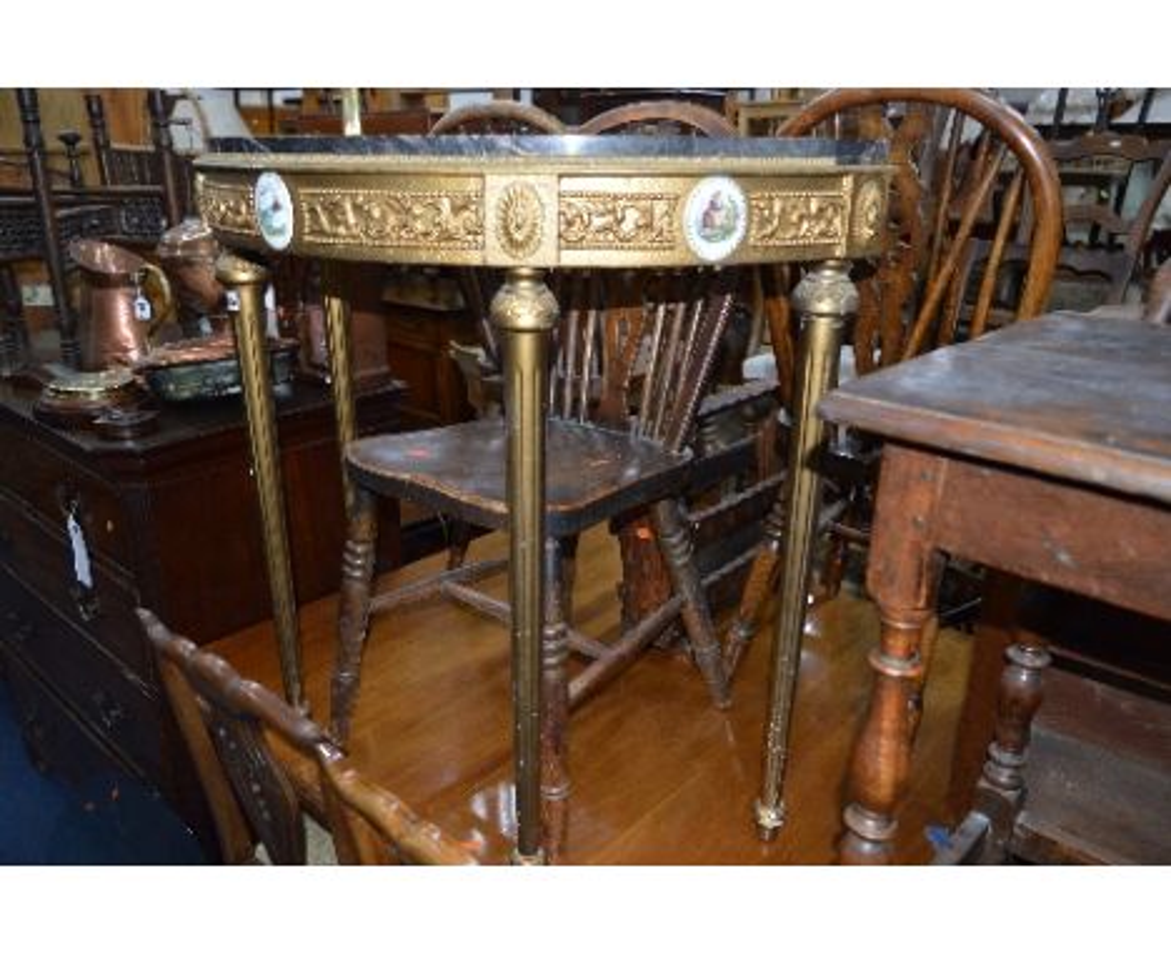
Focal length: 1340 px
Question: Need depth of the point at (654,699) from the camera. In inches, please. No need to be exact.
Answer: 79 inches, roughly.

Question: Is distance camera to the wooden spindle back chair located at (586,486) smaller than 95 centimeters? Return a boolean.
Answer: false

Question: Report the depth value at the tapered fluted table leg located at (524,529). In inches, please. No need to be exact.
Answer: 53 inches from the camera.

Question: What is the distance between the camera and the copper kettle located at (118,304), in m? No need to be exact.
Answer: It's about 2.26 meters away.

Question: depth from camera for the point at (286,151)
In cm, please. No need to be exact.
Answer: Around 134 centimeters.

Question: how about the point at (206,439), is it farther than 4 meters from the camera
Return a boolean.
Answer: false

